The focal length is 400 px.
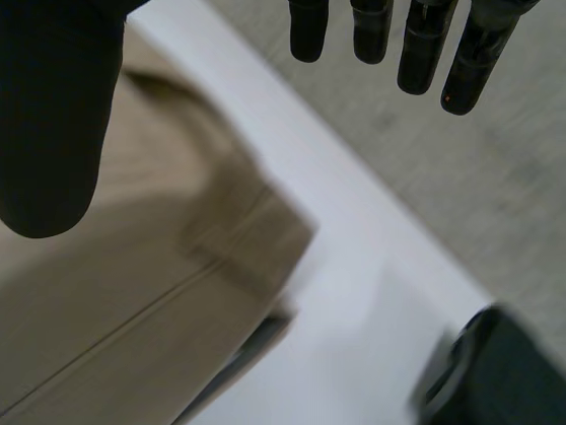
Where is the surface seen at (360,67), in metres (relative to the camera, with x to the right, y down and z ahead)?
(0.114, -0.214, 0.580)

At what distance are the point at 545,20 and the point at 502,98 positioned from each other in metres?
0.099

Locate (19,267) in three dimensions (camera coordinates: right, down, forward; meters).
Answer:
(-0.125, 0.026, 0.192)

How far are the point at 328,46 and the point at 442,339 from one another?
43.4 centimetres

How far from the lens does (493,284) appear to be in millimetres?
581

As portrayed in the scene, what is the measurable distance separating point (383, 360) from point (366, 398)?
0.048 m

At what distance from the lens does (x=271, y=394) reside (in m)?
0.236

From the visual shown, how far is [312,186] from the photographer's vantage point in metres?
0.452

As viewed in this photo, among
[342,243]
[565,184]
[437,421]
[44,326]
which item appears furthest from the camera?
[565,184]

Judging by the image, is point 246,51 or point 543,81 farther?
point 246,51

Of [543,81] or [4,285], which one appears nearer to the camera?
[4,285]

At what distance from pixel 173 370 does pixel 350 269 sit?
0.213 m

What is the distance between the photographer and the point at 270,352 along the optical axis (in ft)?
0.841

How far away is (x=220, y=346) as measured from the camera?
233 millimetres

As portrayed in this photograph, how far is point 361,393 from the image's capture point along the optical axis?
0.283 m

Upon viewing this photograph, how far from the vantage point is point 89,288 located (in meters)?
0.205

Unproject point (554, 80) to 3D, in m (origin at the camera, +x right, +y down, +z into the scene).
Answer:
(0.336, -0.164, 0.479)

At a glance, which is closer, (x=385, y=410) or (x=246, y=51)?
(x=385, y=410)

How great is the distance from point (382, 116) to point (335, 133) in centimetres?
7.9

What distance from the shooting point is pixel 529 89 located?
493 mm

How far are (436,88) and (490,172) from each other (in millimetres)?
138

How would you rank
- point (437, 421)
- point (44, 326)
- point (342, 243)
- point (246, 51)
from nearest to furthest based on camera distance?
point (44, 326) < point (437, 421) < point (342, 243) < point (246, 51)

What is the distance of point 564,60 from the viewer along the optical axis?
0.468 m
